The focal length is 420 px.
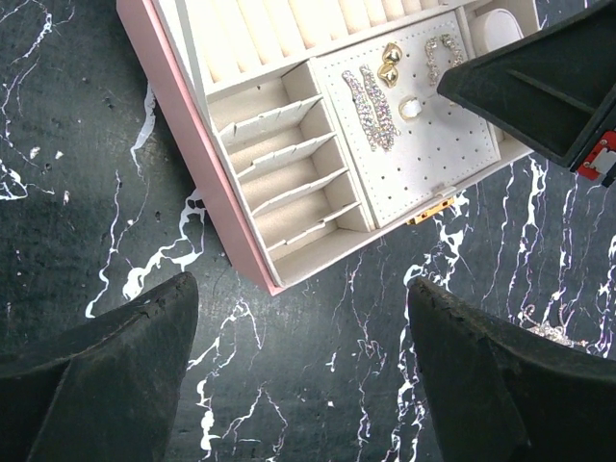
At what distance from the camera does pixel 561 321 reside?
44.5 centimetres

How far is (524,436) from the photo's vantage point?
0.07 meters

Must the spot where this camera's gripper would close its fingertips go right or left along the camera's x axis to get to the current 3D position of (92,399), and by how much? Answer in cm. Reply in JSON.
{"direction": "left", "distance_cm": 3.8}

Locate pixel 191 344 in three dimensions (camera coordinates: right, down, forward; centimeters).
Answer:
(-4.0, 3.9, 14.2)

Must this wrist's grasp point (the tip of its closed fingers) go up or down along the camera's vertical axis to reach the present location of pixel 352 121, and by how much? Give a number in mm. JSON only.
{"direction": "up", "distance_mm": 77}

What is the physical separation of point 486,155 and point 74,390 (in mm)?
259

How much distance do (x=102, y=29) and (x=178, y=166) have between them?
0.284 ft

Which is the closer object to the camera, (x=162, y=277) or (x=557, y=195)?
(x=162, y=277)

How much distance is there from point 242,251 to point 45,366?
0.524 ft

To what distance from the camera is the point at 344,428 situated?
0.34 m

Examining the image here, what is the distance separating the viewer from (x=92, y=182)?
9.54 inches

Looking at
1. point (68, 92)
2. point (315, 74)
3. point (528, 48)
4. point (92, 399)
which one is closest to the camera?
point (92, 399)

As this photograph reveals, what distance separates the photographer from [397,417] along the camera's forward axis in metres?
0.36

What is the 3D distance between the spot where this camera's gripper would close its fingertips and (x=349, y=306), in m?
0.19

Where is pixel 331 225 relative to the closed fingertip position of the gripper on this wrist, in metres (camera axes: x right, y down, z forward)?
(0.016, -0.022, 0.092)

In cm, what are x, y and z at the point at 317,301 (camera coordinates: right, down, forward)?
(0.7, 5.3, 31.5)

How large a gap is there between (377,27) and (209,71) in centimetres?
9.5

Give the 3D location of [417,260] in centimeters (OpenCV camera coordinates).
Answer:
(9.2, 2.5, 35.1)

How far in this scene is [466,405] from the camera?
95 millimetres

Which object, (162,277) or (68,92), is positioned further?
(162,277)

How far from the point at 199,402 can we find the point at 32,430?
0.799 feet

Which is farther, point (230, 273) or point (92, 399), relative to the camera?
point (230, 273)

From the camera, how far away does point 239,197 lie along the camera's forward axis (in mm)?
195

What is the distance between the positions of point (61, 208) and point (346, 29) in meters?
0.19

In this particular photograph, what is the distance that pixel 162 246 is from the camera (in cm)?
26.3

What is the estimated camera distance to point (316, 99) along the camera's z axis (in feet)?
0.69

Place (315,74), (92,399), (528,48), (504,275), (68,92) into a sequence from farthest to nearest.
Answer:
(504,275)
(68,92)
(315,74)
(528,48)
(92,399)
